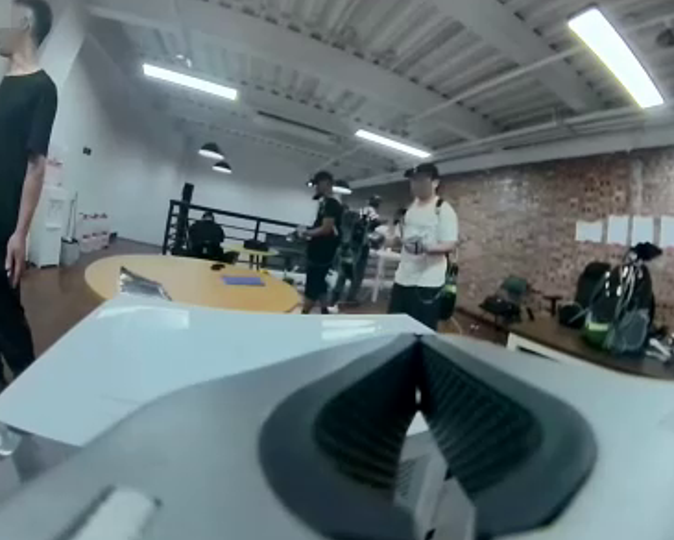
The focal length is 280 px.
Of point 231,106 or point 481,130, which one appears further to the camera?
point 231,106

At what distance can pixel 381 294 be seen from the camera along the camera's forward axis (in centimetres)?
432.1

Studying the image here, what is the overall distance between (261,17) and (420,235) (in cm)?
248.9

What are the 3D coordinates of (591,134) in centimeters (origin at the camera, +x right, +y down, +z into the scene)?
(267.1, -133.7, 190.5)

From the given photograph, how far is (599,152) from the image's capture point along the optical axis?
1871 mm

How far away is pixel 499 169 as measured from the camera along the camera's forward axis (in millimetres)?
3216

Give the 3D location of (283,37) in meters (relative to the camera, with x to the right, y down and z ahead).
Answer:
(-0.634, -2.127, 2.105)

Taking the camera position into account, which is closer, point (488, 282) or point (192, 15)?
point (192, 15)

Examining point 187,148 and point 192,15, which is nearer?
point 192,15

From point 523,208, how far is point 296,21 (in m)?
3.302

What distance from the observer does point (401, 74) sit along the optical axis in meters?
2.479

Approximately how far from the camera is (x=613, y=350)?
780 millimetres

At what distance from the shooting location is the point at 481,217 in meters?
3.524

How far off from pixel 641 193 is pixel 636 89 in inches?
49.47

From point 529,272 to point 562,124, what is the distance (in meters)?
1.737

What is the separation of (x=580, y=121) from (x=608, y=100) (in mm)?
613

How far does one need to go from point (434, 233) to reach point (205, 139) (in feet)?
14.899

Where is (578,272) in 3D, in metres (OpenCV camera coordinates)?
(2.423, 0.160, 2.202)

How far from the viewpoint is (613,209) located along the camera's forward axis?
1.817 meters

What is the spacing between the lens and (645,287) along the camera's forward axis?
0.714 metres

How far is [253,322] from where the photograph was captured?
35.8cm

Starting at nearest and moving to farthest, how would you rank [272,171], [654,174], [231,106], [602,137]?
[654,174] < [602,137] < [231,106] < [272,171]

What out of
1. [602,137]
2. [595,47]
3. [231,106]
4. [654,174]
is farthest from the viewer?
[231,106]
